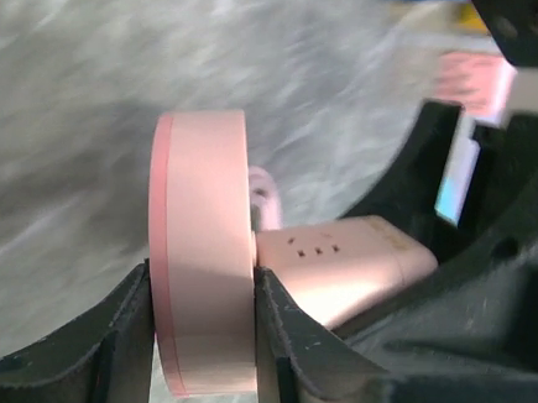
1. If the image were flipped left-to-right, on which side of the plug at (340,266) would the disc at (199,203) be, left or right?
right
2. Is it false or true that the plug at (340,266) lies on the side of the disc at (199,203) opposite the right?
false
